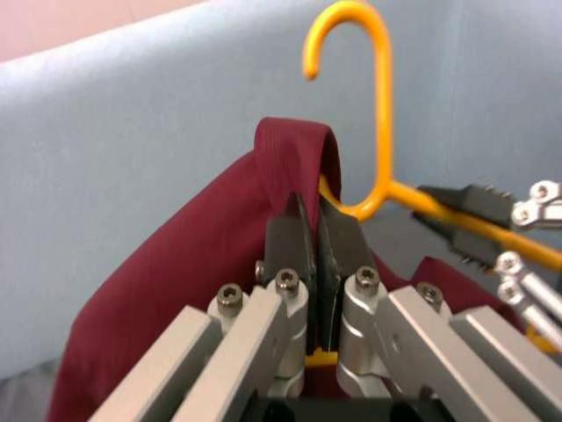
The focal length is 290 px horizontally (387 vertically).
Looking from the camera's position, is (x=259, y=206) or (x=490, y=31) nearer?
(x=259, y=206)

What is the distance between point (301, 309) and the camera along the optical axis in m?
0.086

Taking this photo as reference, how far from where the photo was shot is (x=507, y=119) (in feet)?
1.616

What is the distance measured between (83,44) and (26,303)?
35.4 centimetres

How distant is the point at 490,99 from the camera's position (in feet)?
1.677

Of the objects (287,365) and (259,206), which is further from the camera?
(259,206)

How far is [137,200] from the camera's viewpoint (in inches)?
19.61

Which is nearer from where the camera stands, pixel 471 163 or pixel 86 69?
pixel 86 69

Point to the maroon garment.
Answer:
(176, 254)

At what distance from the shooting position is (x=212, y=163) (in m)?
0.513

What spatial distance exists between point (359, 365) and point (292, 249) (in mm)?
36

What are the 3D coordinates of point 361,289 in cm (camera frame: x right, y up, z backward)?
(2.6, -1.8, -8.7)

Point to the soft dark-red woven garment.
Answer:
(168, 272)

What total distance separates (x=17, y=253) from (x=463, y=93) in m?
0.834

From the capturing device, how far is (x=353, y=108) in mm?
554

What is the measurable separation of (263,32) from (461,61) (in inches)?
15.13

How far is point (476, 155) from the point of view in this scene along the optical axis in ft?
1.838

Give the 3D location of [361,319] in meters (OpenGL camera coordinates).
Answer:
(0.025, -0.024, -0.086)

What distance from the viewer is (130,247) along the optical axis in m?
0.523
